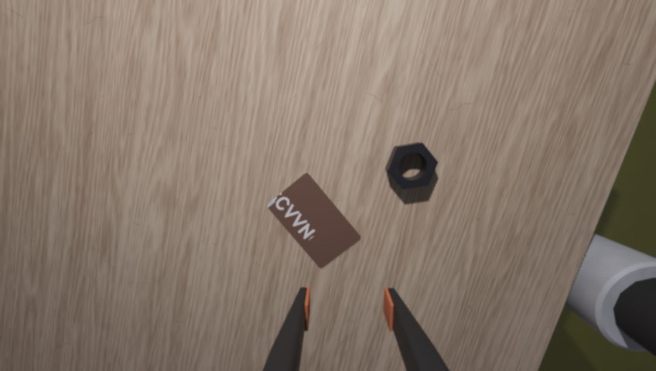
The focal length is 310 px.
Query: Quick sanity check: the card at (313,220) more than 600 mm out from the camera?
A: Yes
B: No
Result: B
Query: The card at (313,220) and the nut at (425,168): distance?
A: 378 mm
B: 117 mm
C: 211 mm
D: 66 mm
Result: B
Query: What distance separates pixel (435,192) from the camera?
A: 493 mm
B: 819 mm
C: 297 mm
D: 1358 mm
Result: C
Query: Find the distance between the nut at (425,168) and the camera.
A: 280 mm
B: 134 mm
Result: A
